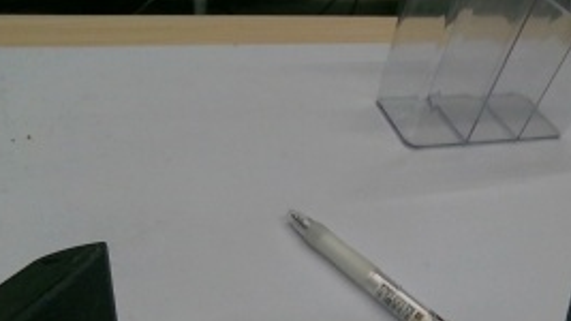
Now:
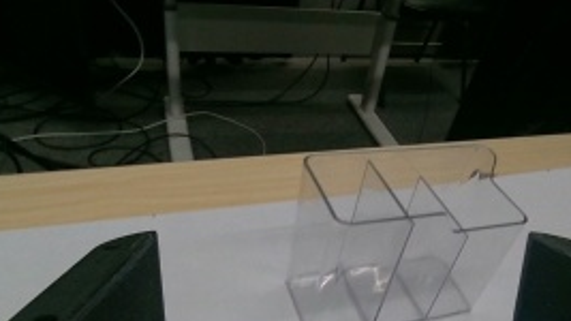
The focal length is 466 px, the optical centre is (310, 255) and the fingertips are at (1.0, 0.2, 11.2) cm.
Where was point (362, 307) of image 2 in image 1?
[456, 126]
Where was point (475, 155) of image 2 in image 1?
out of view
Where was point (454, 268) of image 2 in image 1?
[541, 102]
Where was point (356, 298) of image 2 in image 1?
[449, 120]
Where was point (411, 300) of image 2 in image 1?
[503, 124]
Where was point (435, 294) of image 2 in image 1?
[525, 121]
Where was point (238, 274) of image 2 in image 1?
[327, 97]
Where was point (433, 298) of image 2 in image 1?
[523, 124]
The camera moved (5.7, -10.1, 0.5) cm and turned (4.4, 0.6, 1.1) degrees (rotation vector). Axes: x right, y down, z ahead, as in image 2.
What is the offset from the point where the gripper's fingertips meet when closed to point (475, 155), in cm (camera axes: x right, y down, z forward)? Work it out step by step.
Same point in image 1: out of view, so can't triangulate
Depth by eye ~ 29.7 cm
Right of the camera = (x - centre x) * depth / focal length = (475 - 310) * 29.7 / 466 = 10.5 cm
Down from the camera = (y - centre y) * depth / focal length = (155 - 255) * 29.7 / 466 = -6.4 cm
From the fingertips = (right, down, depth) - fingertips = (10.5, -6.4, 29.7) - (1.0, 0.2, 11.2) = (9.5, -6.6, 18.5) cm
Is that point where the fingertips would close? no
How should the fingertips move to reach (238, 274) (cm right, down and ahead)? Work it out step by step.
Same point in image 1: (327, 97)
Lens distortion: small
Without the rotation = (327, 97) rotated by (-4.4, -0.6, -1.1) degrees = (319, 136)
Disparity in y = 136 - 274 = -138 px
Pixels from centre = 136 - 255 = -119 px
Depth = (focal length * move down - pixels from centre * move ahead) / disparity = (466 * (-10.1) - (-119) * 0.5) / (-138) = (-4706.6 - (-59.5)) / (-138) = -4647.1 / (-138) = 33.7 cm
Right of the camera = (x - centre x) * depth / focal length = (238 - 310) * 33.7 / 466 = -5.2 cm
Down from the camera = (y - centre y) * depth / focal length = (274 - 255) * 33.7 / 466 = 1.4 cm
From the fingertips = (right, down, depth) - fingertips = (-5.2, 1.4, 33.7) - (1.0, 0.2, 11.2) = (-6.2, 1.2, 22.5) cm
Is that point where the fingertips would close? no
